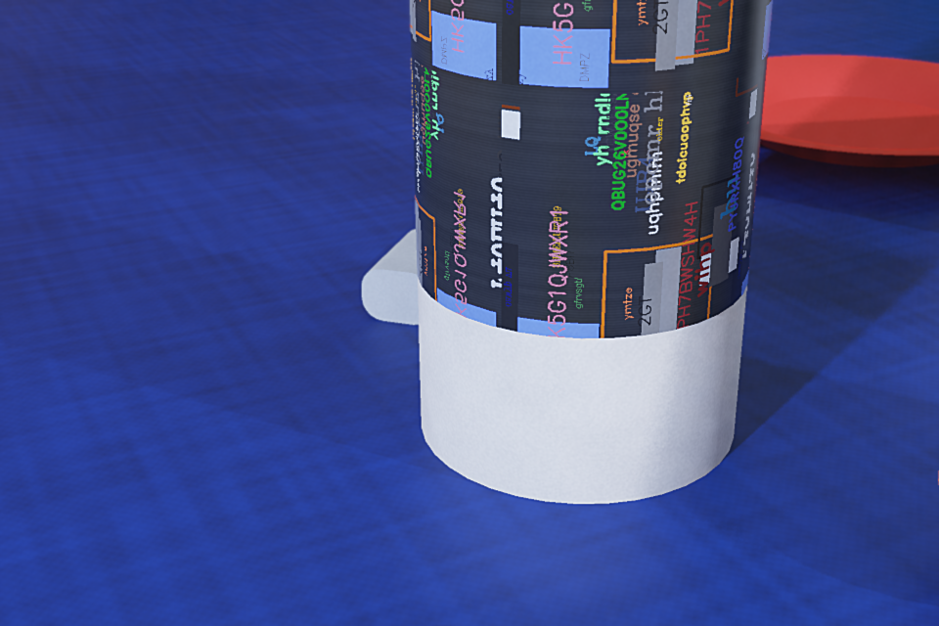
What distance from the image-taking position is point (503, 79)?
24.6cm

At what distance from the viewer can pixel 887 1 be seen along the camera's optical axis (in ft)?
2.593

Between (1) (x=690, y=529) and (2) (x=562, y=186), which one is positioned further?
(1) (x=690, y=529)

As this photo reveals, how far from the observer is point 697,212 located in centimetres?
25.9

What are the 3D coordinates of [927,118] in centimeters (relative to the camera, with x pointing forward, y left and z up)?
(53.9, -19.2, 8.2)

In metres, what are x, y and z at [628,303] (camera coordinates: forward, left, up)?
(0.261, -0.032, 0.002)

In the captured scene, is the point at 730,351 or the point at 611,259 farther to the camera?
the point at 730,351

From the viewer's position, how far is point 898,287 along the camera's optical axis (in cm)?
38.7

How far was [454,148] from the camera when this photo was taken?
0.854ft

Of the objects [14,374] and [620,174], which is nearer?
[620,174]

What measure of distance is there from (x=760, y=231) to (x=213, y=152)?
0.728 ft

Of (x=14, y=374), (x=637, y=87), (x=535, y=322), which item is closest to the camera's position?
(x=637, y=87)

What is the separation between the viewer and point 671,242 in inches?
10.16

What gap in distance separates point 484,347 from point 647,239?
0.043 meters

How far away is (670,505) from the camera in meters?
0.279

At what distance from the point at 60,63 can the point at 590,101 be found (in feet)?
1.594

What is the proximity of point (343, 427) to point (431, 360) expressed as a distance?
3.5cm

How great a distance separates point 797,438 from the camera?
30.5 centimetres

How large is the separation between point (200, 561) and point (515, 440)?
0.232ft

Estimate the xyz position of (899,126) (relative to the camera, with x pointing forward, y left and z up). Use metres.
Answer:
(0.528, -0.177, 0.077)

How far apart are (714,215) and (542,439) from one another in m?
0.060

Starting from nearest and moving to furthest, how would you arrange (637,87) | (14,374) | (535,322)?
(637,87) → (535,322) → (14,374)

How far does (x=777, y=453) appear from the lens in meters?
0.299
